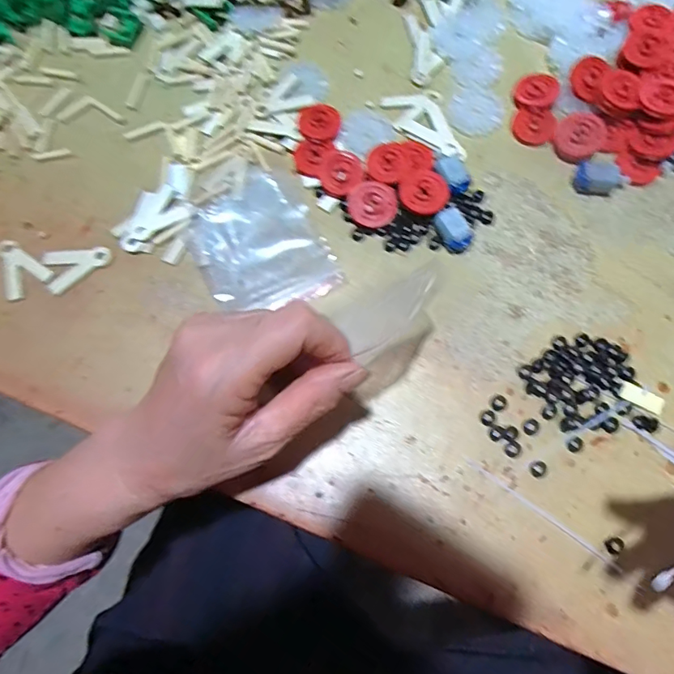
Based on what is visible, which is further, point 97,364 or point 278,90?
point 278,90

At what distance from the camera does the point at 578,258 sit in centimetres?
33.0

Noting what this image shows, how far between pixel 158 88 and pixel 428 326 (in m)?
0.274

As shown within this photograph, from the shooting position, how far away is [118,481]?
0.773ft

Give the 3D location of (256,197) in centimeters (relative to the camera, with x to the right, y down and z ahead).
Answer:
(-5.8, -10.0, 34.5)

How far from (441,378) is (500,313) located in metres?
0.060

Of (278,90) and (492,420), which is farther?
(278,90)

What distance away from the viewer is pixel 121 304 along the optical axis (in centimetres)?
32.3

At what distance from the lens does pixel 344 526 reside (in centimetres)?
28.7

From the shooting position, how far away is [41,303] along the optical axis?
325 mm

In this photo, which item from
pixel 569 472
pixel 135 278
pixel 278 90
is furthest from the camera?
pixel 278 90

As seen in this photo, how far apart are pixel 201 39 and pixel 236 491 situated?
1.126 feet

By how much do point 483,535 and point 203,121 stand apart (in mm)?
341

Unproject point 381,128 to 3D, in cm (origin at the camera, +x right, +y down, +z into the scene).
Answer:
(3.3, -15.4, 35.7)

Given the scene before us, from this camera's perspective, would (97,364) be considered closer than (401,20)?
Yes

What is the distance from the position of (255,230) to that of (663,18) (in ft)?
1.118

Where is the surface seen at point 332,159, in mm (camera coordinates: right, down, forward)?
(-3, -126, 342)

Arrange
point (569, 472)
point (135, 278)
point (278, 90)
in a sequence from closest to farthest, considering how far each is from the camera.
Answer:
point (569, 472), point (135, 278), point (278, 90)

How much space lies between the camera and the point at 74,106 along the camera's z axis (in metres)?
0.368

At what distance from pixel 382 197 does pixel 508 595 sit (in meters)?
0.257

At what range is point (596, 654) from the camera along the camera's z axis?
0.866 ft

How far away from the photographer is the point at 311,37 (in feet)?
1.252

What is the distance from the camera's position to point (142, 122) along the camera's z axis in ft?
1.193
